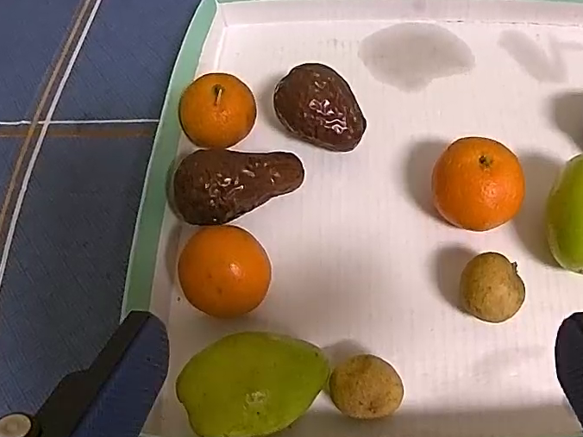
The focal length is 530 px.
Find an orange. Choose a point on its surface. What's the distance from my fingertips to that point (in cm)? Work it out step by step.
Where the fingertips would meet: at (362, 318), depth ≈ 12.9 cm
Orange: at (478, 177), depth ≈ 20.1 cm
Forward = object depth − fingertip depth = 20.1 − 12.9 = 7.2 cm
Right of the fingertips ≈ 4.5 cm
Down from the fingertips ≈ -3.4 cm
Distance = √(forward² + right² + down²) = √(7.2² + 4.5² + (-3.4)²) = 9.1 cm
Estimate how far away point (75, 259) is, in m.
0.221
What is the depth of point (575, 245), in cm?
19.1
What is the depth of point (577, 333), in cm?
9.5
